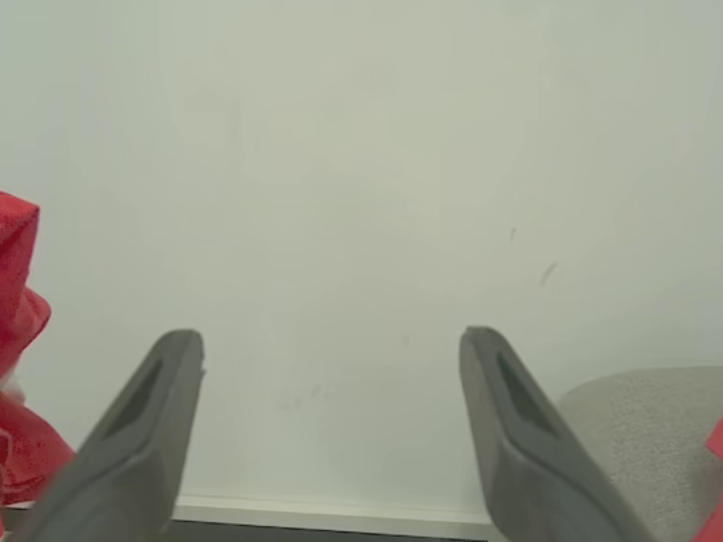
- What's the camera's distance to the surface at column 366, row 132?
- ~21.1 inches
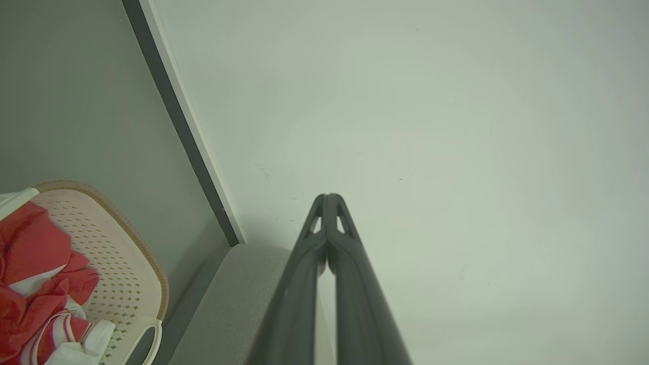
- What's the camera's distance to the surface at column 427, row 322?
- ~36.6 inches
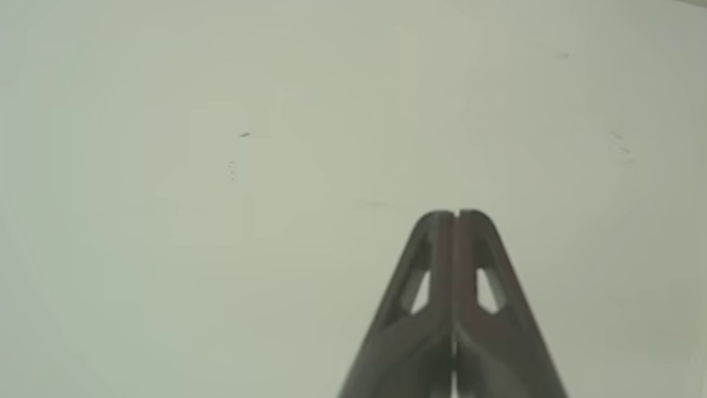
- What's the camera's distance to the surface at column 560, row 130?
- ~24.9 inches
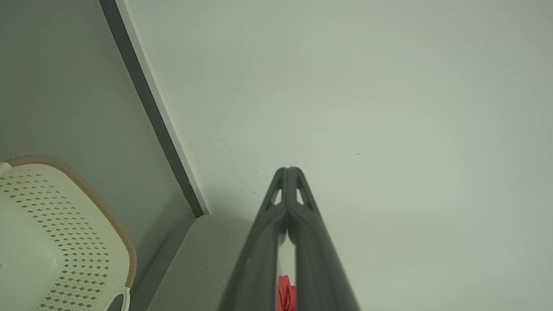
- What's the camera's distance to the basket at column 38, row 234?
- ~14.6 inches
